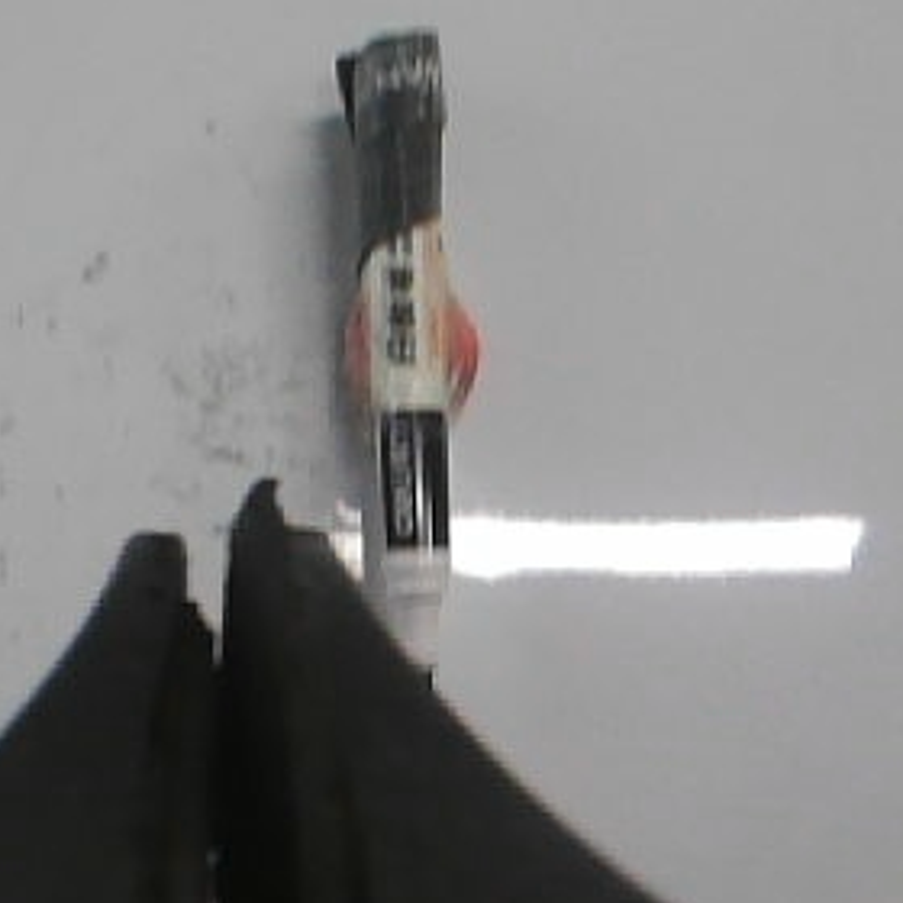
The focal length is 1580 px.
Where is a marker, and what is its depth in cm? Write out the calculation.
Position in the image: (407, 324)
Edges: (346, 350), (478, 346)
Apparent size = √((478 − 346)² + (350 − 346)²) = 132 px
Physical size ≈ 2.9 cm
Depth = focal length × physical size ÷ apparent size = 1580 × 2.9 ÷ 132 = 34.7 cm
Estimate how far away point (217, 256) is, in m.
0.356
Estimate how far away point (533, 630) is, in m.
0.339
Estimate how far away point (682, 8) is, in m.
0.369
